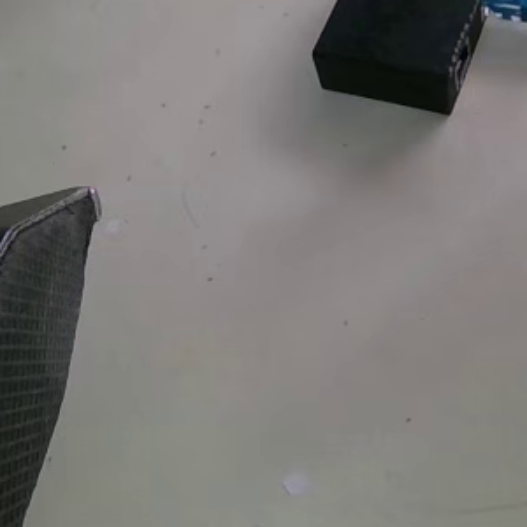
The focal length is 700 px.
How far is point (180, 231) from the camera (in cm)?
21.4
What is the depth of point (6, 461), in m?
0.069
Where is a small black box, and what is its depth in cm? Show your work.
Pixel: (399, 39)
Edges: (338, 2), (481, 32)
Span in pixels = √((481 - 338)² + (32 - 2)²) = 146 px
Real span ≈ 4.5 cm
Distance from the camera = focal length × real span / span in pixels = 700 × 4.5 / 146 = 21.6 cm
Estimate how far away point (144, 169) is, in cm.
23.0
